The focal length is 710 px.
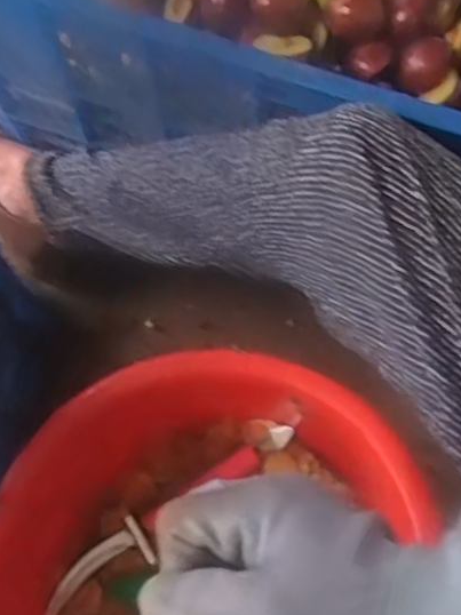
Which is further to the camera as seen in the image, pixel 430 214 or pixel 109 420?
pixel 109 420

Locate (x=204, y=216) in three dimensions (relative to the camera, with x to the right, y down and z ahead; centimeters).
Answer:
(-1.9, -6.8, 53.2)

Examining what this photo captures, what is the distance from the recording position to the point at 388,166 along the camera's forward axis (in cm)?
40.1

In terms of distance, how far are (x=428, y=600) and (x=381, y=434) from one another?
20.5 cm

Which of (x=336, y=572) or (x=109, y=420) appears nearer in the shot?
(x=336, y=572)

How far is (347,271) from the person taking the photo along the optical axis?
430 millimetres

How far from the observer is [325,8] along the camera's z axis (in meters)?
0.65

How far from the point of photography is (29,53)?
58.4cm

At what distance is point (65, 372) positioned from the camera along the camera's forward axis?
70.5 cm

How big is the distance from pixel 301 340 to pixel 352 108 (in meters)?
0.34

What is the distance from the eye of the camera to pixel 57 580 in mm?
511

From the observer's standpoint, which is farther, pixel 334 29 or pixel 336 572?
pixel 334 29

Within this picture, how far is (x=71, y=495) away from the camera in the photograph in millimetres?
503

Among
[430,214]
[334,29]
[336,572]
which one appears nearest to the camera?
[336,572]

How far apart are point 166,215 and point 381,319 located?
21.8 cm

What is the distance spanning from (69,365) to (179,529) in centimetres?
45.2

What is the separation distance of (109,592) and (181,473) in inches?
3.74

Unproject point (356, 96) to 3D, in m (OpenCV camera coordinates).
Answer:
(0.081, -0.135, 0.444)

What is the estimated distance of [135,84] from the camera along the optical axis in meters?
0.56

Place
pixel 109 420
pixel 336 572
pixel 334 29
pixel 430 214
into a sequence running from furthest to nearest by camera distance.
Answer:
pixel 334 29
pixel 109 420
pixel 430 214
pixel 336 572

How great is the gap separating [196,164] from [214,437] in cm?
20.9

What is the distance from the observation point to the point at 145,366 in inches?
18.94

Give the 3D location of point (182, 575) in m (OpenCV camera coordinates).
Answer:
(-0.017, 0.099, 0.271)
